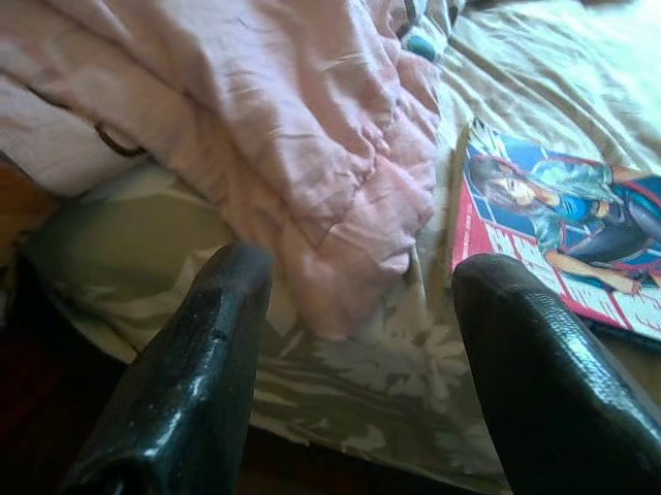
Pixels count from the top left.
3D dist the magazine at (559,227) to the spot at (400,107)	13.8 cm
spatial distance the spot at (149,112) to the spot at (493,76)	32.4 cm
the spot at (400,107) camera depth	29.8 cm
